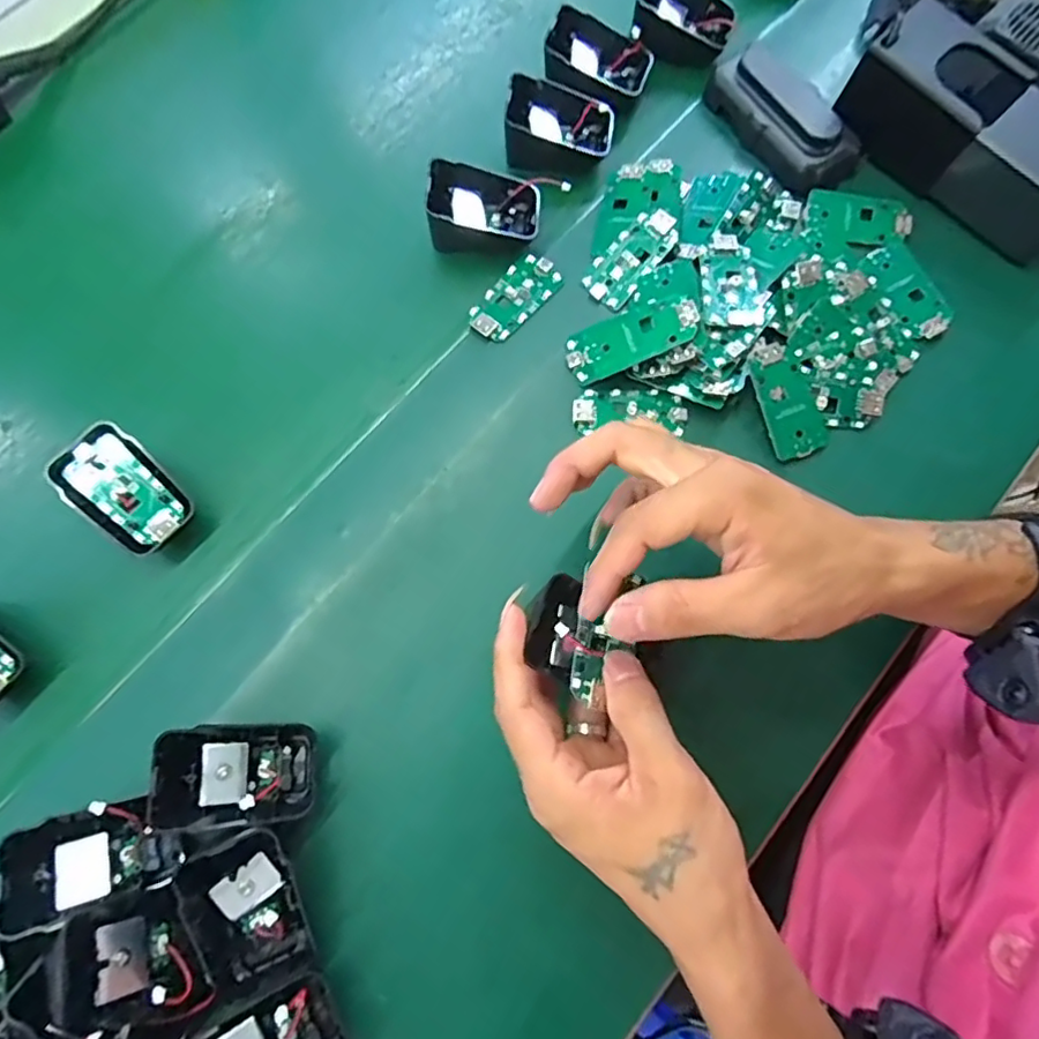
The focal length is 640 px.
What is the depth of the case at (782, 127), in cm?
41.1
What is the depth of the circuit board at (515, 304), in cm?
39.2
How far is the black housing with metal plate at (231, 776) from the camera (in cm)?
30.2
